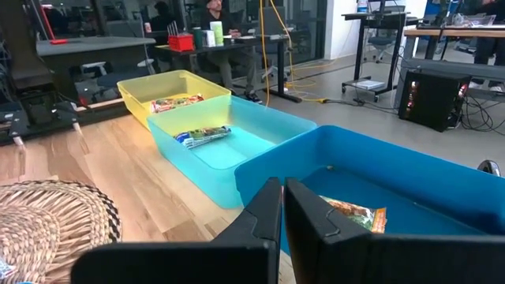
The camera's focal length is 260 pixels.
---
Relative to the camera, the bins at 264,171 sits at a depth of 32.8 cm.
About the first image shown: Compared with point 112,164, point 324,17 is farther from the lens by 448.2 cm.
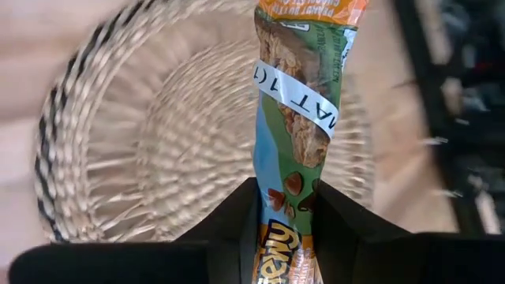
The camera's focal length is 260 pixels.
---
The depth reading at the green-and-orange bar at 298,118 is 8.0 cm.
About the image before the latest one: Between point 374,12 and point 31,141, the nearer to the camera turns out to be point 31,141.
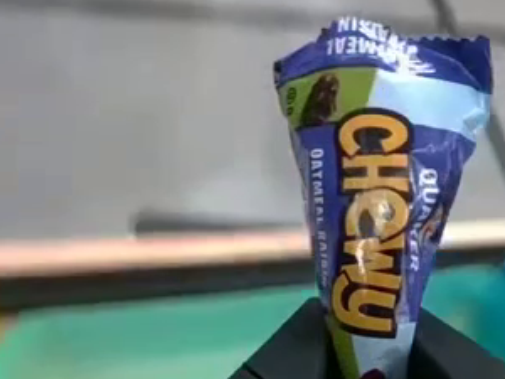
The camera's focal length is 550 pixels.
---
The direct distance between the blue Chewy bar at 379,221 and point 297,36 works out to 176.3 cm.
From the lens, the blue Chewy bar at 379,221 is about 7.6 cm away.
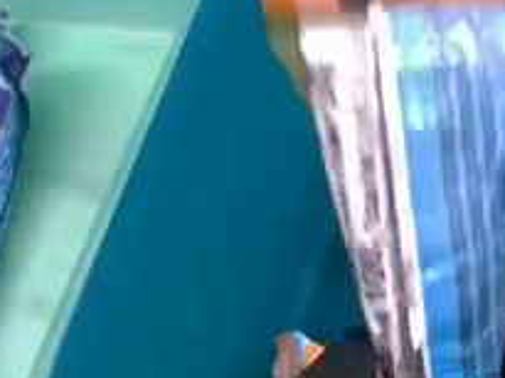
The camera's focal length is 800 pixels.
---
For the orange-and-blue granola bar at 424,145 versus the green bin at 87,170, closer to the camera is the orange-and-blue granola bar.
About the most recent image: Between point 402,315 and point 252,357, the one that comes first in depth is point 402,315.
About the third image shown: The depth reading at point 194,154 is 141.9 cm.
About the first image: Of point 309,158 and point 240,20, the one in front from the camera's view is point 309,158.
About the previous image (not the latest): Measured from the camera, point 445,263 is 35.6 cm away.
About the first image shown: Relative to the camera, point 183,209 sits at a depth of 33.3 cm.
